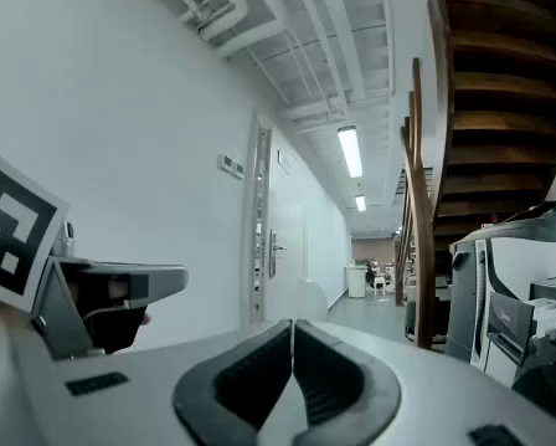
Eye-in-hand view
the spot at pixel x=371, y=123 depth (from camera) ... 203.4 cm
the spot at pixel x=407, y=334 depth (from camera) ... 163.7 cm
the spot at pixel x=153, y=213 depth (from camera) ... 70.5 cm
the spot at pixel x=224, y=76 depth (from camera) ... 107.8 cm
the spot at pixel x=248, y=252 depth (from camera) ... 119.6 cm
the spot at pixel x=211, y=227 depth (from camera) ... 97.7 cm
